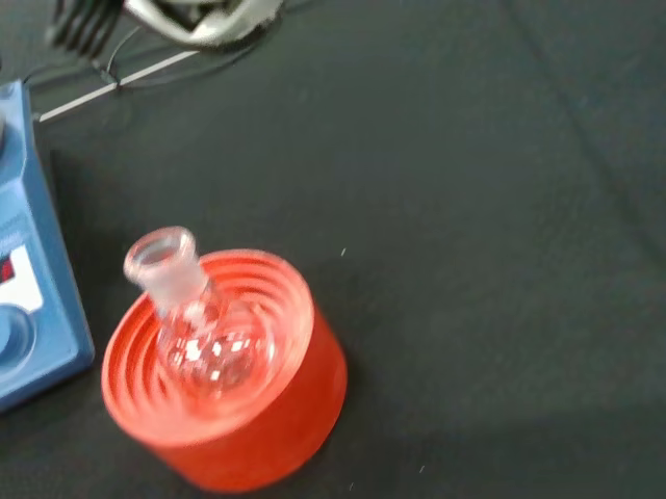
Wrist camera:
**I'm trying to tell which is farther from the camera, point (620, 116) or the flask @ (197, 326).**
Point (620, 116) lies farther out.

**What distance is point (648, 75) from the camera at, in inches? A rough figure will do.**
About 15 inches from the camera.

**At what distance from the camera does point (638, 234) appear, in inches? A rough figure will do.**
12 inches from the camera.

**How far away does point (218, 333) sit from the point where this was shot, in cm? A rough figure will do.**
Its depth is about 26 centimeters.

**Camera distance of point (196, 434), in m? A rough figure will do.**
Estimated at 0.24 meters.

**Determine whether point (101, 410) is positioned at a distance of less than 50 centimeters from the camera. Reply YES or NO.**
YES

